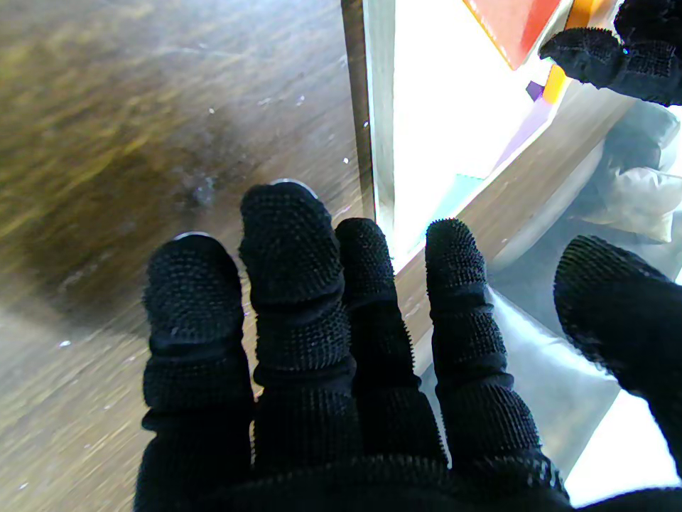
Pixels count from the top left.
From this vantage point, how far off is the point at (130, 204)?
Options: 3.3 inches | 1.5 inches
3.3 inches

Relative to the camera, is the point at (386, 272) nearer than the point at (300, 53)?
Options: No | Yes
No

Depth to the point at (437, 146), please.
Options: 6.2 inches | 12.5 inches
6.2 inches

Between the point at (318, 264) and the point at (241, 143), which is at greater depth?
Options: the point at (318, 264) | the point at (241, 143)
the point at (241, 143)

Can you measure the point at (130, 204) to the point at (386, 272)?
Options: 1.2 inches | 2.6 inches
2.6 inches

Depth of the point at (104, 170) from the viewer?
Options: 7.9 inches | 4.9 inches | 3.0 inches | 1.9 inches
3.0 inches

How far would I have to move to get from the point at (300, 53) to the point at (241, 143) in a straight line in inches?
1.0 inches

